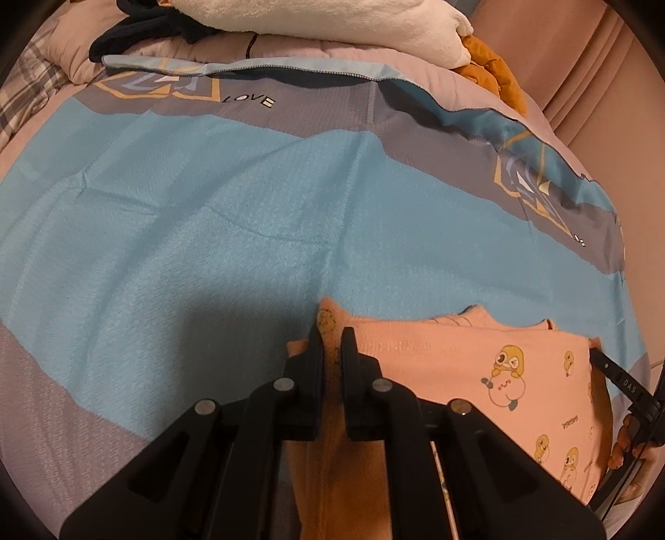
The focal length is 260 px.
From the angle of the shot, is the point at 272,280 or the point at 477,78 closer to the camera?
the point at 272,280

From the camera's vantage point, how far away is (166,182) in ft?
0.48

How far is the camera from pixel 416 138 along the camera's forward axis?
0.26 meters

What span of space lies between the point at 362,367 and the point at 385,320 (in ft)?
0.18

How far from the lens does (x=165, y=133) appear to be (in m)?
0.17

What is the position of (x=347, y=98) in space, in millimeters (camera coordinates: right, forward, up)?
(16, 248, 202)

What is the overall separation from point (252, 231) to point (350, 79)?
0.25 meters

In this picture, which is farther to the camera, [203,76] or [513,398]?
[203,76]

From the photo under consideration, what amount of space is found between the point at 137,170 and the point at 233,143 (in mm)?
83

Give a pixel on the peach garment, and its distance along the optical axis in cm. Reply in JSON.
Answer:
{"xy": [478, 357], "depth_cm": 13.3}

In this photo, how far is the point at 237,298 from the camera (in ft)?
0.40

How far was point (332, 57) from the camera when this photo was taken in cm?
24.9

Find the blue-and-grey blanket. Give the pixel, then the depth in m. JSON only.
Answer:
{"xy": [207, 232], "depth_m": 0.130}

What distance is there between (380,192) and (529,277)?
0.573ft

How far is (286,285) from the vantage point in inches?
5.18

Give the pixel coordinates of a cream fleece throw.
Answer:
(332, 17)

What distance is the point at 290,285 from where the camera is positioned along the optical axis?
0.13 meters

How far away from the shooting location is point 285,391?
0.07 meters

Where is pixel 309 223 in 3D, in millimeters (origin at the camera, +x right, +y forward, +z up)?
(-14, 152, 29)

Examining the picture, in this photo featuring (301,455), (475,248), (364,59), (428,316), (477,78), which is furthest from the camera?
(477,78)
